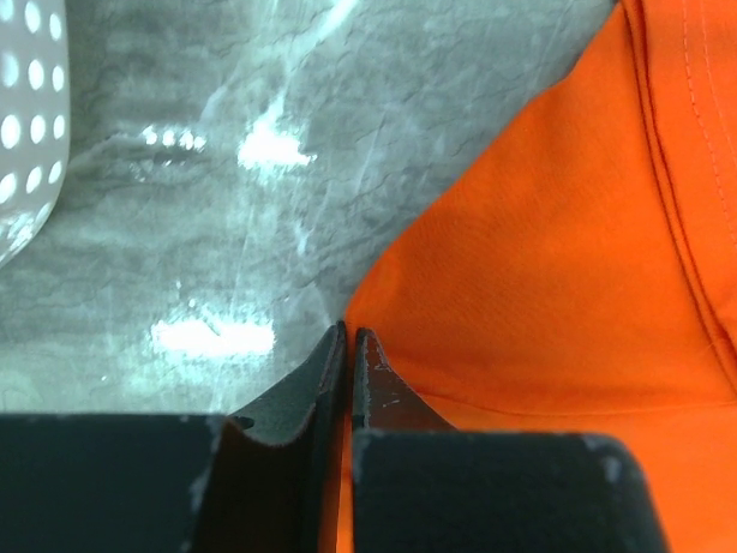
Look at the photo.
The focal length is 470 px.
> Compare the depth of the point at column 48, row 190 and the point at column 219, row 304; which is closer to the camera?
point at column 48, row 190
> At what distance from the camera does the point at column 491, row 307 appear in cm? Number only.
15.1
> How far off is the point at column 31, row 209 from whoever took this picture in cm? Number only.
11.1
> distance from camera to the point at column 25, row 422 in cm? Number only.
3.4
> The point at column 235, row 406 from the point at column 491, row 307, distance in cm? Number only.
9.1
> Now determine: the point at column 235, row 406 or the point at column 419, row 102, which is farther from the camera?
point at column 235, row 406
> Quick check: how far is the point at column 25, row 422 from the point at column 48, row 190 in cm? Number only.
10.3
